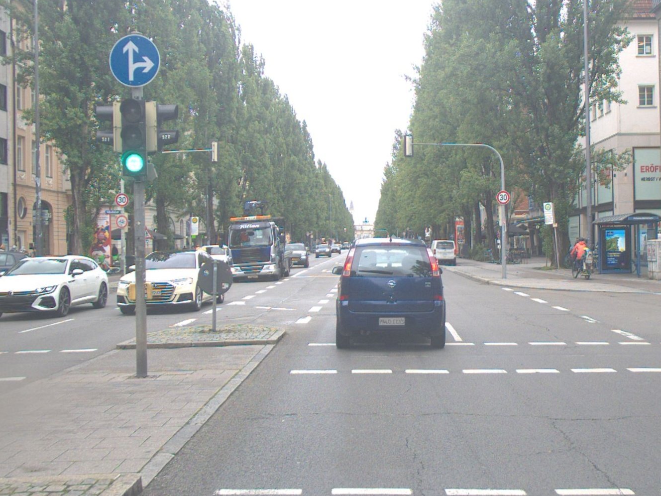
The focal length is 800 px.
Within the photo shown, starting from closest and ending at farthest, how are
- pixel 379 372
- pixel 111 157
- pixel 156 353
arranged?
pixel 379 372
pixel 156 353
pixel 111 157

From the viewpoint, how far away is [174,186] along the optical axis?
55.6 metres

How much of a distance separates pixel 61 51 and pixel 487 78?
894 inches

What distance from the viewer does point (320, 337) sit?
13.8m

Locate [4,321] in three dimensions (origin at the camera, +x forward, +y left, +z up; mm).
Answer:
(19766, 7713, -1667)

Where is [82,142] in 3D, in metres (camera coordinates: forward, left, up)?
(44.94, 13.49, 5.51)

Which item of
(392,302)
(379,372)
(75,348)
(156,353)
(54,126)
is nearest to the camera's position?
(379,372)

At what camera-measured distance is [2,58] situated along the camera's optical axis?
53.2 metres

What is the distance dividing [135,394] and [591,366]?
223 inches

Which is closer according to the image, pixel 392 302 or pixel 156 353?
pixel 392 302

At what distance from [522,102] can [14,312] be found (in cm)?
3118

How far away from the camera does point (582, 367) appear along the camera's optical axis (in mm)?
10269

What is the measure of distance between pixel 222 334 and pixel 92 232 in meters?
33.6

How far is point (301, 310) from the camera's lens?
19836 millimetres

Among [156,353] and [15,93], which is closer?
[156,353]

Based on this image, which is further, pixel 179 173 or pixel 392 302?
pixel 179 173

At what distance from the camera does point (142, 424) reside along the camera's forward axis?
7.15 metres

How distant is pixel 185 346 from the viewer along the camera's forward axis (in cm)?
1272

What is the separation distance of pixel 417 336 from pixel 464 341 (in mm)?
1241

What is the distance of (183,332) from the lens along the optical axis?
14.7 meters

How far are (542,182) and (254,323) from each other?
3244 centimetres

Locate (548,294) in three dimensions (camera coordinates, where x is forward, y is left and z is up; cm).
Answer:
(2608, -717, -145)

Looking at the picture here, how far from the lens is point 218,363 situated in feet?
35.3
